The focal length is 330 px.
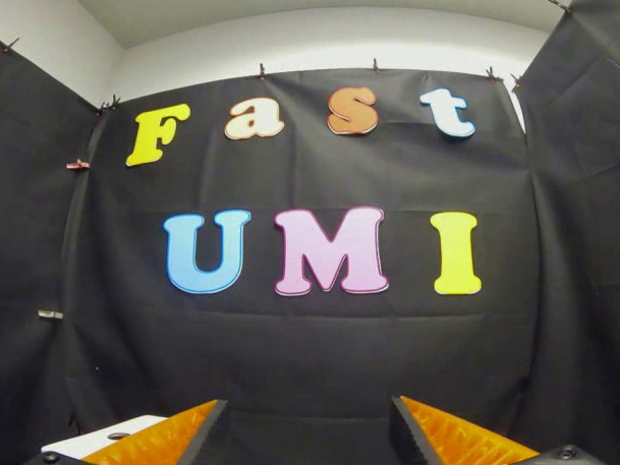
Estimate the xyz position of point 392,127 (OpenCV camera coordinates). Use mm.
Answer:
(325, -488, 1254)

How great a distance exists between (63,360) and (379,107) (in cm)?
175.0

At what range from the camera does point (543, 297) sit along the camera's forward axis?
0.910m

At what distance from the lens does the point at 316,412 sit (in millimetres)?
846

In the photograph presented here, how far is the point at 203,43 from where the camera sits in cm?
213.3

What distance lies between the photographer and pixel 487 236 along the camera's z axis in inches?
40.37

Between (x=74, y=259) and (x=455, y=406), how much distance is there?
153.2 centimetres

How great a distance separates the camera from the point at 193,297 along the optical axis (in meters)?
1.010

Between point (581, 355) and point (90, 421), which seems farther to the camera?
point (90, 421)

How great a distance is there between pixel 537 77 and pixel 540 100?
0.482 feet

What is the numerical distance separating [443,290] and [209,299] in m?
0.735

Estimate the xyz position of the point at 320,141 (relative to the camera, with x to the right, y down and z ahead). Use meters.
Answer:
(0.038, -0.404, 1.251)

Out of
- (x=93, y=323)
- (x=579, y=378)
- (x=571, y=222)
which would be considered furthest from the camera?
(x=93, y=323)

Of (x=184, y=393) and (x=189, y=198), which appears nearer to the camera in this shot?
(x=184, y=393)

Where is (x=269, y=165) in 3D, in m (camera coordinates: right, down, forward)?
(-0.152, -0.290, 1.223)

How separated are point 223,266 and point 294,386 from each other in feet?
1.593

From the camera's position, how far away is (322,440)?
81.5 cm

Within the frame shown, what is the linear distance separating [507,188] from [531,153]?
0.288 metres

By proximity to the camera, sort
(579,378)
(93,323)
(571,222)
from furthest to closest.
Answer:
(93,323) → (571,222) → (579,378)

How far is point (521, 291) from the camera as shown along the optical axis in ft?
3.072

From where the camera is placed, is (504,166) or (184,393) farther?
(504,166)

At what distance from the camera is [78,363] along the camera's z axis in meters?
0.963

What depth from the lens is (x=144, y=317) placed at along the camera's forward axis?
3.262ft
